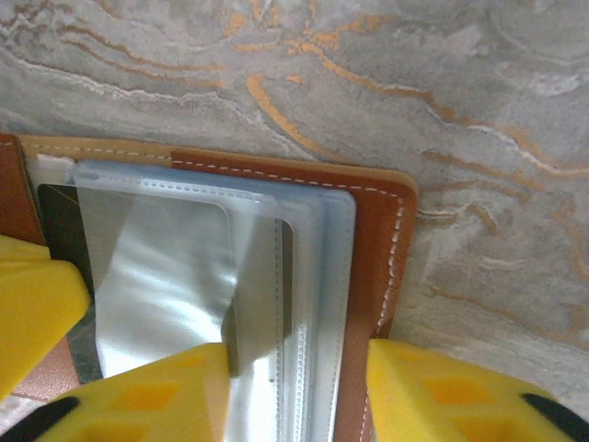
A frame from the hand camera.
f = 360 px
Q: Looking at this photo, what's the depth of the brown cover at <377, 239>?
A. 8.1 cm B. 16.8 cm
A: A.
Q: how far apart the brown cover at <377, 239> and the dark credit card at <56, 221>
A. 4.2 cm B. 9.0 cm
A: B.
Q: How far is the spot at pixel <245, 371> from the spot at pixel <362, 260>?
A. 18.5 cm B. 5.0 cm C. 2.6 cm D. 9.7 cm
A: B.
